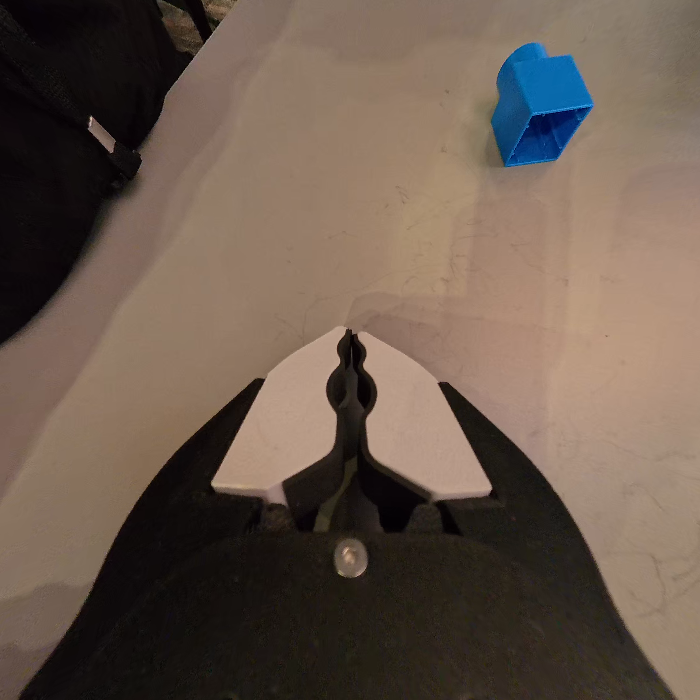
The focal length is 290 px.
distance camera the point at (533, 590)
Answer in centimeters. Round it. roughly 5 cm
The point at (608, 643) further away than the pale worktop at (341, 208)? no
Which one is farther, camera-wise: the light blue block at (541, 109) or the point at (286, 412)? the light blue block at (541, 109)
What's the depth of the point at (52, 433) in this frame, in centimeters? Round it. roughly 16 cm
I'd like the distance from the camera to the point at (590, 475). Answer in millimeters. roughly 132 mm
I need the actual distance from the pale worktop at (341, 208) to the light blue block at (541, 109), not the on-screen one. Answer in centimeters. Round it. roughly 11 cm
